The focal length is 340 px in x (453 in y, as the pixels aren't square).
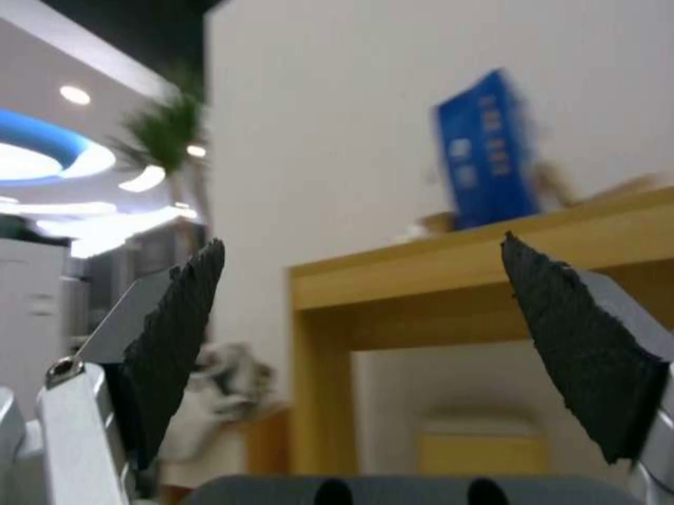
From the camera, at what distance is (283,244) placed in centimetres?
161.4

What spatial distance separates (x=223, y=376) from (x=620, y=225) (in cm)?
110.5

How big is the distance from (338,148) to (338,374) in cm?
72.4

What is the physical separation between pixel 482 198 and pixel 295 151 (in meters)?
0.978

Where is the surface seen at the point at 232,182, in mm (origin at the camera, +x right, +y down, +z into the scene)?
(-551, -280, 1797)

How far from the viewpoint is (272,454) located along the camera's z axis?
1145mm

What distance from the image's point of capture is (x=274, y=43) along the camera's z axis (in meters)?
1.725

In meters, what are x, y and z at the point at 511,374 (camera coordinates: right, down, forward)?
(0.587, 0.310, 1.149)

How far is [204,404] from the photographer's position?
3.423 ft

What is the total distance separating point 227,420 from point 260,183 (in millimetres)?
923

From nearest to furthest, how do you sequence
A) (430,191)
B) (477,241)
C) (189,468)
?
1. (477,241)
2. (189,468)
3. (430,191)

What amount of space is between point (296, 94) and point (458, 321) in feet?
3.524

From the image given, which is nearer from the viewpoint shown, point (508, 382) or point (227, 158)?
point (508, 382)

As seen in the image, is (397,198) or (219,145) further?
(219,145)

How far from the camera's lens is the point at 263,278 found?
1.660 metres

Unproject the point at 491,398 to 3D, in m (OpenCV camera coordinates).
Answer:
(0.527, 0.375, 1.169)

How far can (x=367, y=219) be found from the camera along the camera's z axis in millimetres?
1419

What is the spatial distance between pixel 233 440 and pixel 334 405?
360mm

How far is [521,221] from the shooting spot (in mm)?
770

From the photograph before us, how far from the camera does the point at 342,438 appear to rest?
1.234 m

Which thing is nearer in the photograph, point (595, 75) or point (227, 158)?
point (595, 75)

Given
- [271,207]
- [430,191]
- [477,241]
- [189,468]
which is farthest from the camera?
[271,207]

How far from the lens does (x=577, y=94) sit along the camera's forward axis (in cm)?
110.4
